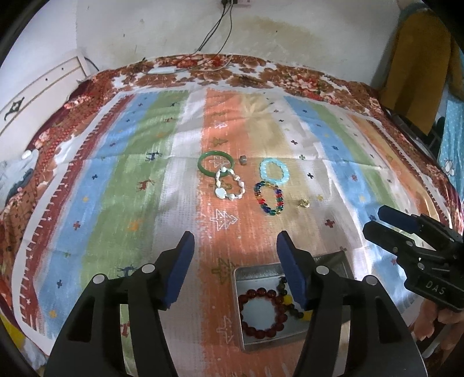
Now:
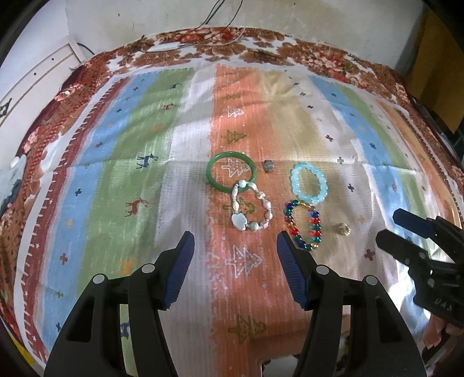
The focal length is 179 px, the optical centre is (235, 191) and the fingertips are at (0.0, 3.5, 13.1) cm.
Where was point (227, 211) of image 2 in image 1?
[212, 187]
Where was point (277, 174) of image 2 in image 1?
[250, 166]
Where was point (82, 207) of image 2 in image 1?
[98, 187]
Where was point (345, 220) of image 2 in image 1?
[304, 197]
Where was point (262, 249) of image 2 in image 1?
[237, 212]
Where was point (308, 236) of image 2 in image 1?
[273, 205]
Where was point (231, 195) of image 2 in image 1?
[215, 177]
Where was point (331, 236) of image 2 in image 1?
[292, 207]
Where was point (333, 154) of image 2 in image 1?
[295, 153]
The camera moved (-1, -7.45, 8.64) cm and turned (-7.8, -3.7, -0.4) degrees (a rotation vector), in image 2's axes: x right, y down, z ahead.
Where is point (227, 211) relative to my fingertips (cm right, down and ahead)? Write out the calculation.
Match in image 1: (212, 187)
Lens distortion: small
Without the rotation = (212, 187) rotated by (7.8, 3.7, 0.4) degrees = (224, 162)
Disparity in y = 162 - 211 = -49 px
Pixels from centre = 162 - 191 = -29 px
Depth = (focal length * move down - pixels from centre * move ahead) / disparity = (179 * (-7.45) - (-29) * 8.64) / (-49) = (-1333.55 - (-250.56)) / (-49) = -1082.99 / (-49) = 22.1 cm
Right of the camera = (x - centre x) * depth / focal length = (227 - 235) * 22.1 / 179 = -1.0 cm
Down from the camera = (y - centre y) * depth / focal length = (211 - 191) * 22.1 / 179 = 2.5 cm
From the fingertips = (right, down, depth) - fingertips = (-1.0, 2.5, 22.1) - (0.0, 3.5, 13.1) = (-1.0, -1.0, 9.0) cm
Between the fingers? no
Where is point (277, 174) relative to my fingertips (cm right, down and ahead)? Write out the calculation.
Match in image 1: (250, 166)
Lens distortion: small
Without the rotation = (250, 166) rotated by (7.8, 3.7, 0.4) degrees = (263, 140)
Disparity in y = 140 - 174 = -34 px
Pixels from centre = 140 - 191 = -51 px
Depth = (focal length * move down - pixels from centre * move ahead) / disparity = (179 * (-7.45) - (-51) * 8.64) / (-34) = (-1333.55 - (-440.64)) / (-34) = -892.91 / (-34) = 26.3 cm
Right of the camera: about 6.4 cm
Down from the camera: about -2.6 cm
From the fingertips = (right, down, depth) - fingertips = (6.4, -2.6, 26.3) - (0.0, 3.5, 13.1) = (6.4, -6.1, 13.2) cm
Between the fingers? no
